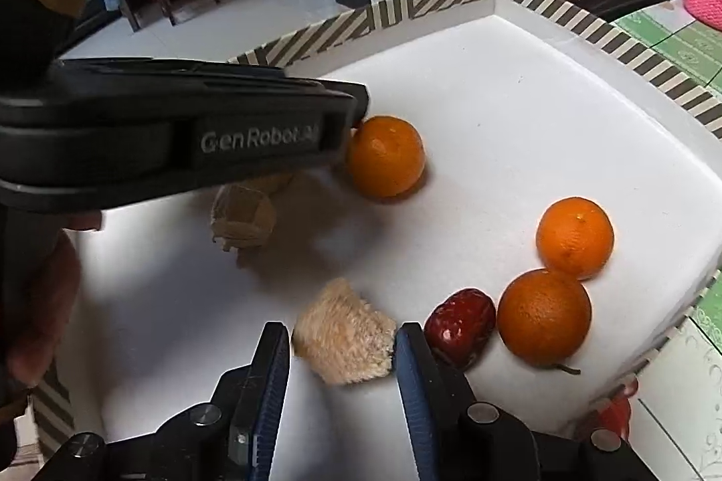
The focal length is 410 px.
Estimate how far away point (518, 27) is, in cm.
24.6
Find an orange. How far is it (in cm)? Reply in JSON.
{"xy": [545, 310], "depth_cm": 11.0}
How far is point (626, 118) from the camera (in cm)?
18.4
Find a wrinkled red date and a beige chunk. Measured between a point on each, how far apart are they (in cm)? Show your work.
Wrinkled red date: pixel (460, 325), depth ≈ 12.4 cm
Beige chunk: pixel (348, 340), depth ≈ 11.8 cm
Gap across the image ≈ 3.5 cm
Depth gap = 12.4 - 11.8 = 0.6 cm
Total distance = sqrt(gap across the image^2 + depth gap^2) = sqrt(3.5^2 + 0.6^2) = 3.6 cm
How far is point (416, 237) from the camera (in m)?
0.165
